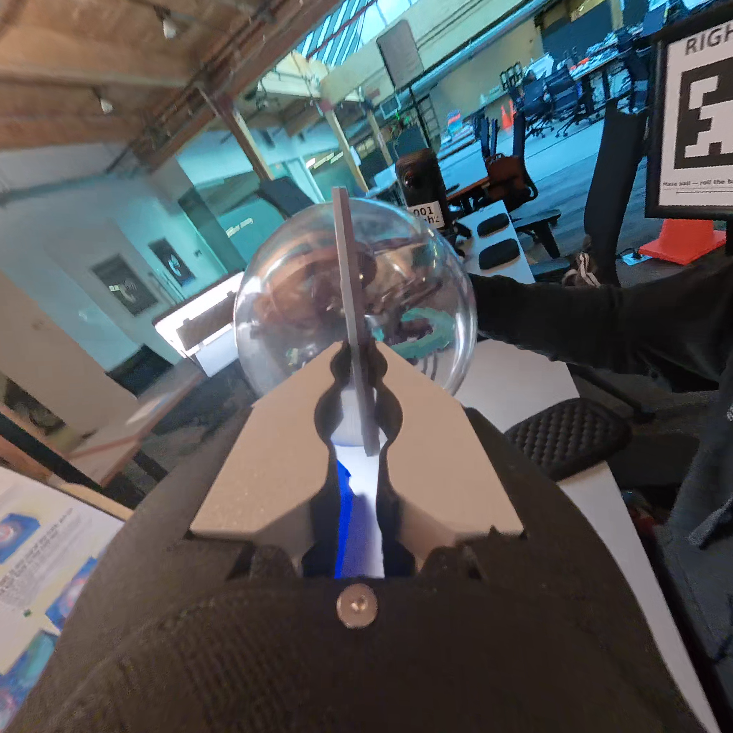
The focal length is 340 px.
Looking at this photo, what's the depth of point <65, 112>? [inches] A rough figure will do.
159

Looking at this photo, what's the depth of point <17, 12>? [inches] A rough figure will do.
105

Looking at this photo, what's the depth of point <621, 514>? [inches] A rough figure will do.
17

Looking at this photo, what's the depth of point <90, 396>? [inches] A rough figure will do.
180

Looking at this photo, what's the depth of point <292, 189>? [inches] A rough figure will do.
55

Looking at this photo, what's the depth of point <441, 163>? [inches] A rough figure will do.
178

